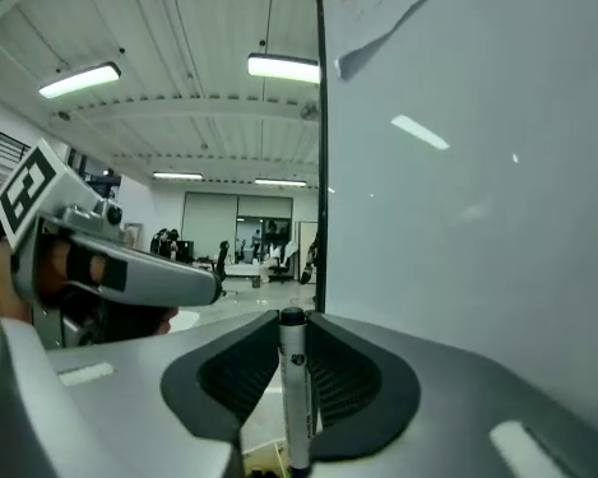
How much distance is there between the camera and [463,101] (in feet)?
0.19

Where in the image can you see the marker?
[293, 400]

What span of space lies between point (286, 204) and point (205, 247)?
2208mm

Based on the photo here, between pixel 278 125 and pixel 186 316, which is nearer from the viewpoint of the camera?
pixel 186 316

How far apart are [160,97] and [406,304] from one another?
10.008ft

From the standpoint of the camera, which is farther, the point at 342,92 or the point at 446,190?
the point at 342,92

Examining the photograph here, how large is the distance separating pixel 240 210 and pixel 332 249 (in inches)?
175.03

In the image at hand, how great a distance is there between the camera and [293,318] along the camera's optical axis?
10.6 cm

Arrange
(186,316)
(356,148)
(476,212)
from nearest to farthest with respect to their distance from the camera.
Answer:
(476,212) < (356,148) < (186,316)

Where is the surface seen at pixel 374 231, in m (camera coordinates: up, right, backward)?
(0.005, 0.053, -0.131)

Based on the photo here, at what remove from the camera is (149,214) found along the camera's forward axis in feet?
13.89

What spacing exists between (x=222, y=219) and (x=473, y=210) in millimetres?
4703

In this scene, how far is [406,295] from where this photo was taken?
102 millimetres

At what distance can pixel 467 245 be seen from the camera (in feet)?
0.22

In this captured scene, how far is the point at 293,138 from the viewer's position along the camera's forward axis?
9.670 feet

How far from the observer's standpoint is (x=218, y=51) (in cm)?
122.9

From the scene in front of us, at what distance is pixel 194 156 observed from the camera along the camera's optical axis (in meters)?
3.57

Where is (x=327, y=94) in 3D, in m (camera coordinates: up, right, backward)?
(0.180, 0.036, -0.201)
